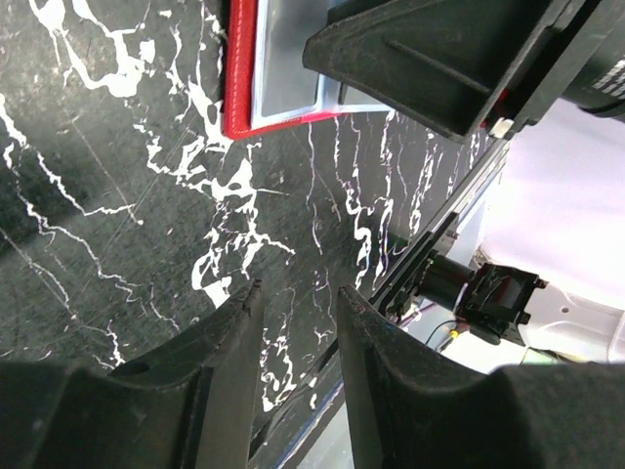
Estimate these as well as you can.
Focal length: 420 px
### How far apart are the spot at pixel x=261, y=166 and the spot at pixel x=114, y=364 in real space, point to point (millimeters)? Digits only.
125

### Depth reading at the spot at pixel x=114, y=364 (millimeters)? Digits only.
202

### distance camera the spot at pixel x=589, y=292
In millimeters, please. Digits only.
780

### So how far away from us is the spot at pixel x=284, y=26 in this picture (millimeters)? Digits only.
194

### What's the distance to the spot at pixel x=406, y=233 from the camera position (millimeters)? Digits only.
474

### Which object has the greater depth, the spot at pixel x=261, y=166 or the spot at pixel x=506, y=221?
spot at pixel x=506, y=221

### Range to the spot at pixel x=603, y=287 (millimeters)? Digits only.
754

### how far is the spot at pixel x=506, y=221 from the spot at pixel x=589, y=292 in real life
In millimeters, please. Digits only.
198

